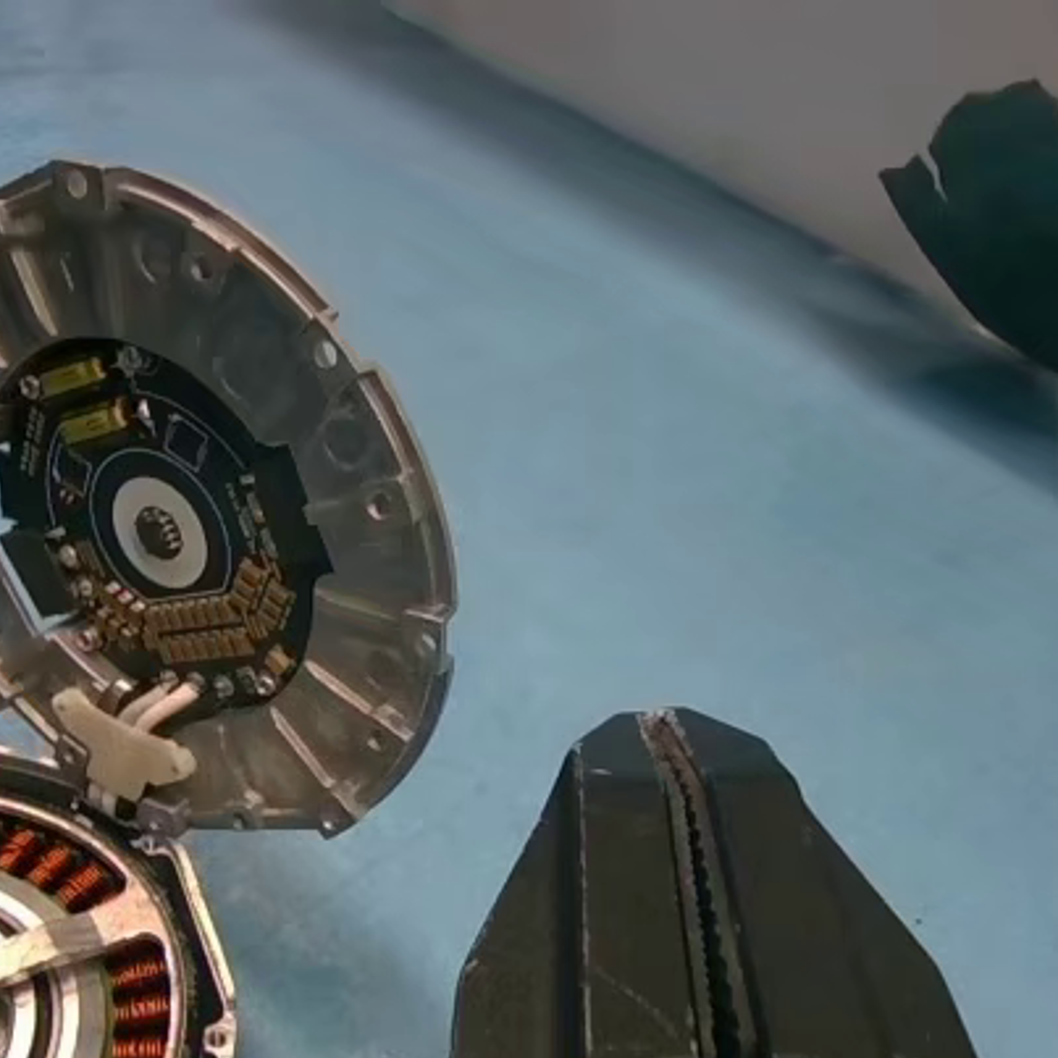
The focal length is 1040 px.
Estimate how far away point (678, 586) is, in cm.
31.3
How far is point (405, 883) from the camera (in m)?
0.21
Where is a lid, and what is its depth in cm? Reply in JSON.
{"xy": [208, 597], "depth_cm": 14.8}
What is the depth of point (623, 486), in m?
0.35
